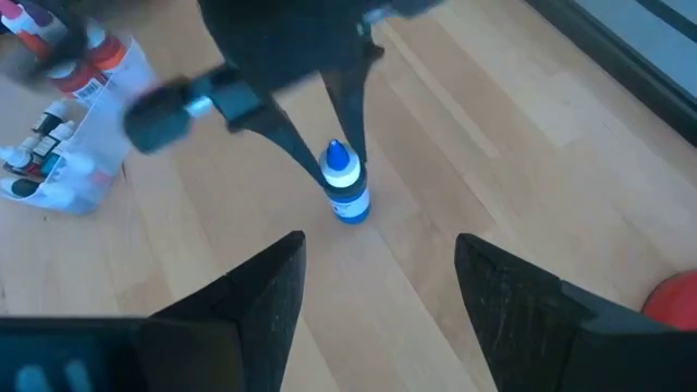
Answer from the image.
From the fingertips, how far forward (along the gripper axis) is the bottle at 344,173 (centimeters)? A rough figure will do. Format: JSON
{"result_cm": 13}
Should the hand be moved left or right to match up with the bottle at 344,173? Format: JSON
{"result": "left"}
